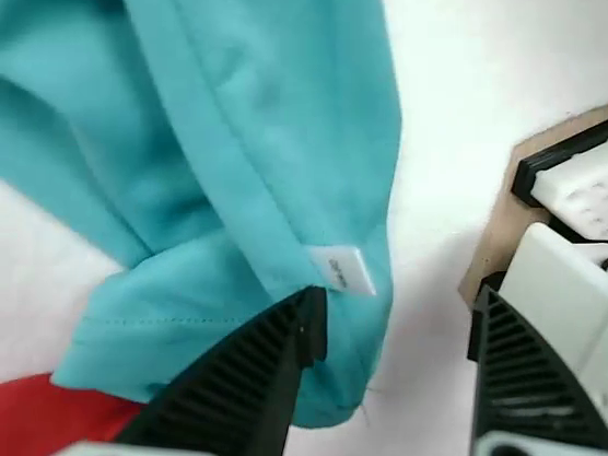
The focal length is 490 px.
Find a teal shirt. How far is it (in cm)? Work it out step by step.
Location: (200, 118)
Opposite edges: (31, 197), (387, 197)
Size in the image = 387 - 31 = 356 px
Real size: about 11.3 cm
Distance from the camera = focal length * real size / size in the image = 490 * 11.3 / 356 = 15.6 cm
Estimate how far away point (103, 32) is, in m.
0.132
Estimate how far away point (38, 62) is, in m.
0.128
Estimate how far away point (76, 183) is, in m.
0.151
